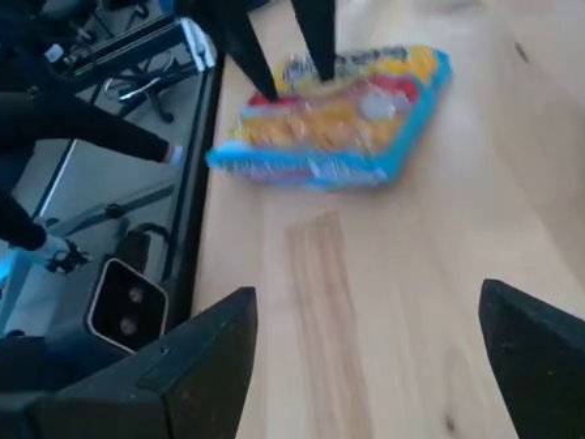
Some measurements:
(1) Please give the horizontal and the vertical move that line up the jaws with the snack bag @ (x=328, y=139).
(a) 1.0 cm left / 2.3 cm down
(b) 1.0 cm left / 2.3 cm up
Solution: b
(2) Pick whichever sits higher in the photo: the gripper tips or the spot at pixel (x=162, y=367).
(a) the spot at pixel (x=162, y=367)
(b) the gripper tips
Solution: b
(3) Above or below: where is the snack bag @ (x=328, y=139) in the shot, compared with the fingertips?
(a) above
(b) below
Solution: a
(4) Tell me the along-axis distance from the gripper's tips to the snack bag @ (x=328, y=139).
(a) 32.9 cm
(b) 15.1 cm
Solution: b
